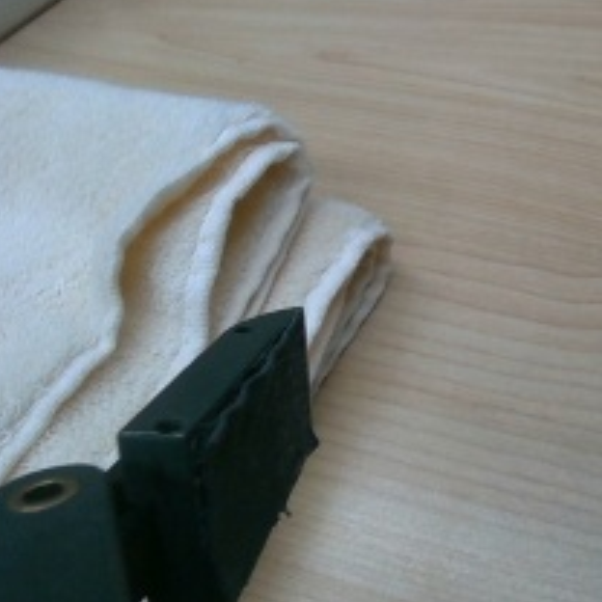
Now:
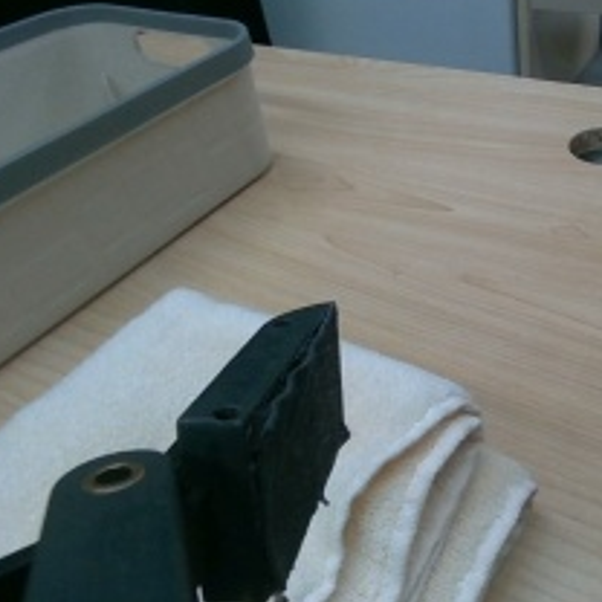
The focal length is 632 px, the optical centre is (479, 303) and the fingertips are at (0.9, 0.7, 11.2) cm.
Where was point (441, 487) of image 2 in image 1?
[256, 229]
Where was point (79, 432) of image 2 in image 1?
out of view
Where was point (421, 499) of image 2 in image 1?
[219, 230]
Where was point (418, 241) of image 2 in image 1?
[267, 26]
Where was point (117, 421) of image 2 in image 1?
out of view
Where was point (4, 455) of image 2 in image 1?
out of view
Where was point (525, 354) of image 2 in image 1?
[390, 120]
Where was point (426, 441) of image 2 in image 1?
[221, 169]
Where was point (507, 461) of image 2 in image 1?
[349, 207]
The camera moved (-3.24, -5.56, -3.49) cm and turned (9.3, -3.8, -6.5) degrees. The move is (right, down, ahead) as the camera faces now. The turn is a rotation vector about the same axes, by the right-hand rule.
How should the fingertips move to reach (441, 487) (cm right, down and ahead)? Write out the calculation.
Same point in image 1: (256, 229)
Lens distortion: small
With the camera's turn undone = (256, 229) rotated by (-9.3, 3.8, 6.5) degrees = (308, 311)
Disparity in y = 311 - 487 = -176 px
Pixels from centre = 311 - 303 = 8 px
Depth = (focal length * move down - pixels from centre * move ahead) / disparity = (632 * (-5.56) - 8 * (-3.49)) / (-176) = (-3513.92 - (-27.92)) / (-176) = -3486 / (-176) = 19.8 cm
Right of the camera = (x - centre x) * depth / focal length = (441 - 479) * 19.8 / 632 = -1.2 cm
Down from the camera = (y - centre y) * depth / focal length = (487 - 303) * 19.8 / 632 = 5.8 cm
From the fingertips = (right, down, depth) - fingertips = (-1.2, 5.8, 19.8) - (0.9, 0.7, 11.2) = (-2.1, 5.1, 8.6) cm
Is that point where the fingertips would close? no
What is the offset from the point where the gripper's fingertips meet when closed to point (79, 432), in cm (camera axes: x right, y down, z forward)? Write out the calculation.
Same point in image 1: out of view, so can't triangulate
Depth by eye: about 20.1 cm
Right of the camera: about -12.9 cm
Down from the camera: about 4.2 cm
From the fingertips = (right, down, depth) - fingertips = (-12.9, 4.2, 20.1) - (0.9, 0.7, 11.2) = (-13.8, 3.5, 8.9) cm
Is that point where the fingertips would close? no
